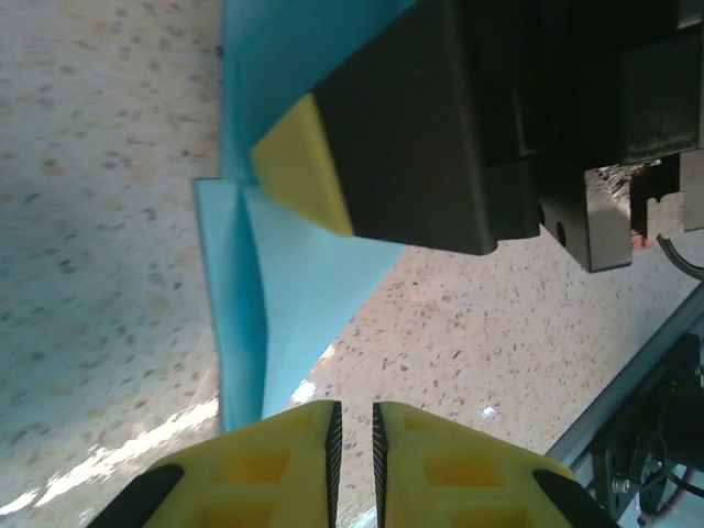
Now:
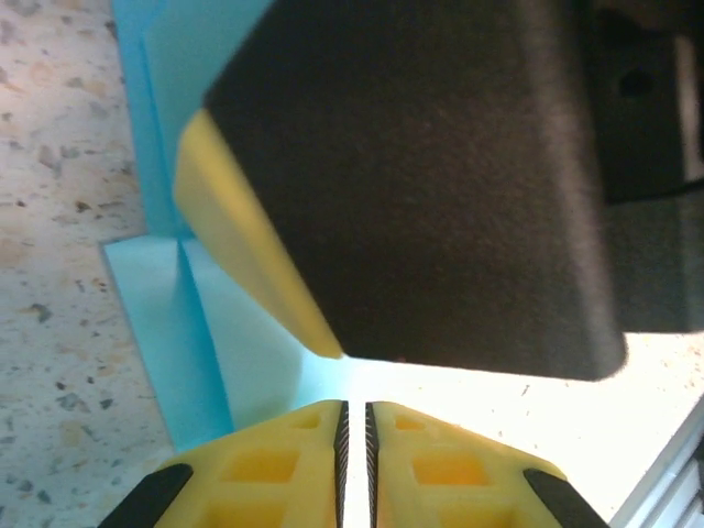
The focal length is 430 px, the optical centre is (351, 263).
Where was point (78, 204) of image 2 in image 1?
[183, 150]
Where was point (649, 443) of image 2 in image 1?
[556, 425]
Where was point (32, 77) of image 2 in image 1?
[171, 69]
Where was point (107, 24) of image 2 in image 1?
[217, 45]
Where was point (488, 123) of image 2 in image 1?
[440, 108]
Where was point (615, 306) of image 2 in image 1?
[496, 208]
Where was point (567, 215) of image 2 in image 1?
[472, 154]
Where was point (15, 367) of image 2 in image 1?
[130, 248]
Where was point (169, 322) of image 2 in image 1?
[226, 240]
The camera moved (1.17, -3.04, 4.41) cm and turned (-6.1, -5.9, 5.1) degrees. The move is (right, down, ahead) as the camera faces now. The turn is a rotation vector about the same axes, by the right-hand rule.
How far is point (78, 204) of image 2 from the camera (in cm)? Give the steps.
In image 1: (183, 150)
Lens distortion: small
Corrected for the turn = (183, 150) rotated by (6.1, 5.9, -5.1) degrees = (217, 118)
Shift in x = 217 - 78 = 139 px
Pixels from centre = 217 - 351 = -134 px
Depth = (focal length · move right - pixels from centre · move ahead) / shift = (430 · 1.17 - (-134) · 4.41) / 139 = (503.1 - (-590.94)) / 139 = 1094.04 / 139 = 7.9 cm
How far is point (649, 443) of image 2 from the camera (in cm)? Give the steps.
In image 1: (556, 425)
Lens distortion: small
Corrected for the turn = (556, 425) rotated by (6.1, 5.9, -5.1) degrees = (618, 361)
Shift in y = 361 - 443 = -82 px
Pixels from centre = 361 - 263 = 98 px
Depth = (focal length · move down - pixels from centre · move ahead) / shift = (430 · (-3.04) - 98 · 4.41) / (-82) = (-1307.2 - 432.18) / (-82) = -1739.38 / (-82) = 21.2 cm
